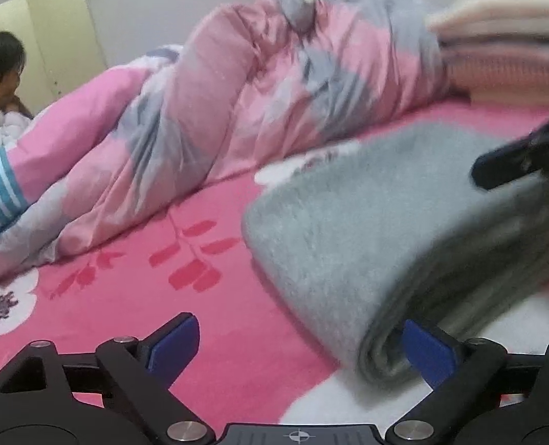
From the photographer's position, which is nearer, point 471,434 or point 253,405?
point 471,434

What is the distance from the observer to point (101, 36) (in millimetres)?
2258

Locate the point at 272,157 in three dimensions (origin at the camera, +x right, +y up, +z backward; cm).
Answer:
(-0.3, 11.5, -67.2)

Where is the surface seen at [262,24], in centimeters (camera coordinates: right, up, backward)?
(-3.2, 43.9, -76.8)

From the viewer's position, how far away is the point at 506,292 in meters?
0.195

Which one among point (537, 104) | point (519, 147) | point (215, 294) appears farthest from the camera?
point (537, 104)

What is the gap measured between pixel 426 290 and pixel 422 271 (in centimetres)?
1.4

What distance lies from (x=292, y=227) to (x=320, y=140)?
1.340 feet

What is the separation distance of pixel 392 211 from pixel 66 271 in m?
0.500

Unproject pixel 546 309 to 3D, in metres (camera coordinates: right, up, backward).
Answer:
(0.166, -0.053, -0.187)

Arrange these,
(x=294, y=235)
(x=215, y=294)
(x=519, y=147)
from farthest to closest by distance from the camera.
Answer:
(x=215, y=294), (x=294, y=235), (x=519, y=147)

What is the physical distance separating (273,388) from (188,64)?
60.3cm

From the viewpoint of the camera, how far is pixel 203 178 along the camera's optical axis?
66.6 cm

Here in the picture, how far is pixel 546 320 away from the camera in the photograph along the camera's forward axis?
0.181 metres

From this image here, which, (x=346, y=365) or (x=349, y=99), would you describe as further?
(x=349, y=99)

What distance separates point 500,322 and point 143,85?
733mm

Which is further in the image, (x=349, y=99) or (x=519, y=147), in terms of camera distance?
(x=349, y=99)

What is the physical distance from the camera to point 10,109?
0.973 m

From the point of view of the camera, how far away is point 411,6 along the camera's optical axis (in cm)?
81.7

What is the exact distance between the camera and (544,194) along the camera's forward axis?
18.3cm

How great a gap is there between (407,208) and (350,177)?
9.1cm

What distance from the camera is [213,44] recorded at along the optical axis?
690 millimetres

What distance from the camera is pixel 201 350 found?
0.885 ft
